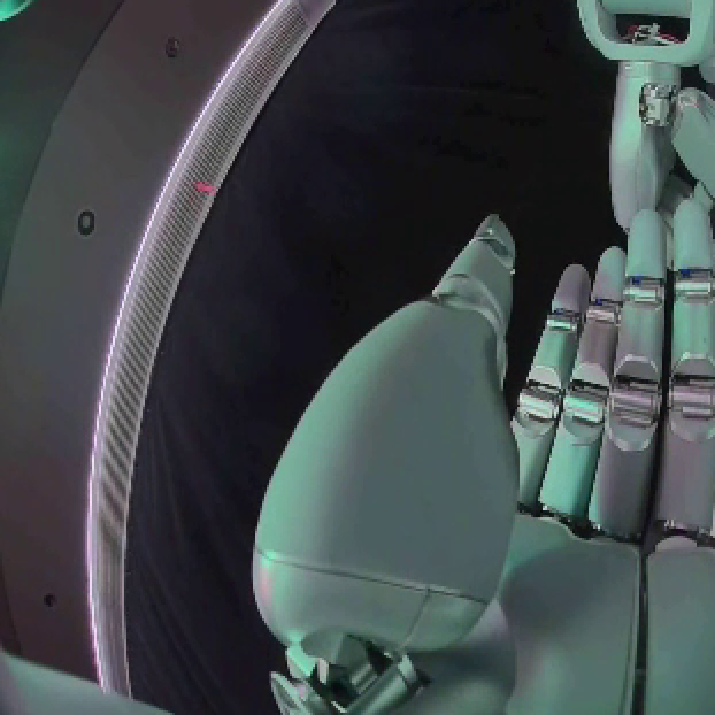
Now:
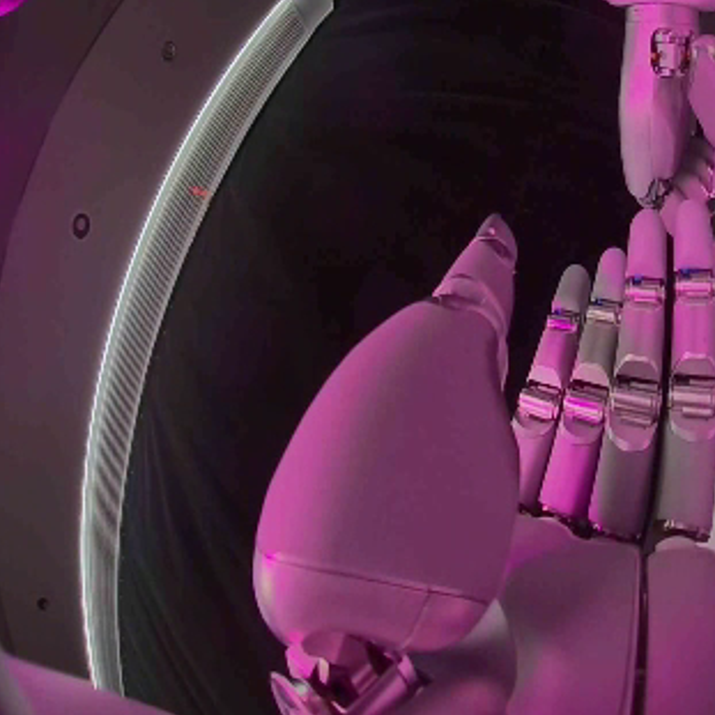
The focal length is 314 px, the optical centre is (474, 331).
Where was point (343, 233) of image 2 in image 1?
[347, 228]
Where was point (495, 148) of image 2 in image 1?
[497, 143]
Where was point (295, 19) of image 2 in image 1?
[297, 14]
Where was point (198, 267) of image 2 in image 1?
[203, 263]
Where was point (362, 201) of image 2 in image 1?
[365, 196]
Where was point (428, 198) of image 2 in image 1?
[431, 193]
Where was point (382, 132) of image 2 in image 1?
[385, 127]
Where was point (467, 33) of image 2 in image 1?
[469, 28]
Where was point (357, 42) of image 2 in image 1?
[359, 38]
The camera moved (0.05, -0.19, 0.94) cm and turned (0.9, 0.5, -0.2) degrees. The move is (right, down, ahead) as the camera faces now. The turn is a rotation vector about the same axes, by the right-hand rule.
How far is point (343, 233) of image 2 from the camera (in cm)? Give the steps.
In image 1: (347, 228)
Lens distortion: too large to triangulate
Estimated depth ≈ 70.0 cm
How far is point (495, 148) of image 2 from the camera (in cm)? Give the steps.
In image 1: (497, 143)
Lens distortion: too large to triangulate
Estimated depth ≈ 67.3 cm
